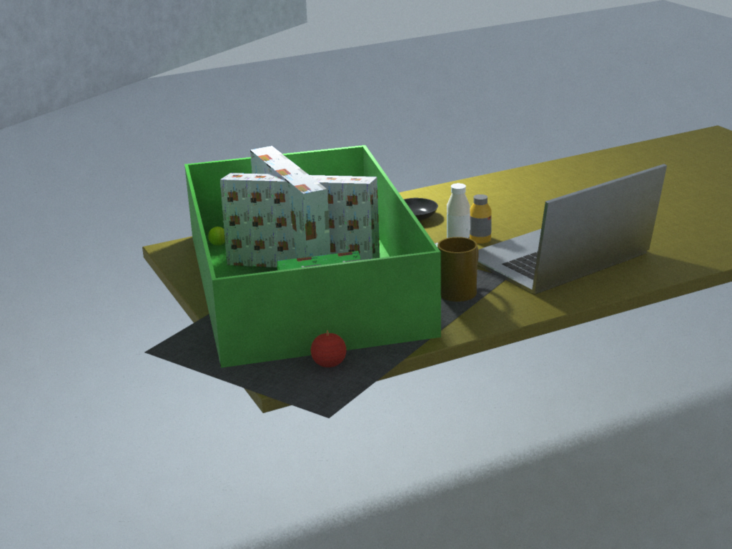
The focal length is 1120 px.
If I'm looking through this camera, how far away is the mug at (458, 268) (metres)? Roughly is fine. 2.1 meters
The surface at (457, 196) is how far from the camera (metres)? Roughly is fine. 2.3 meters
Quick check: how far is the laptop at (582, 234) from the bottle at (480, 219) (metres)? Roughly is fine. 0.3 meters
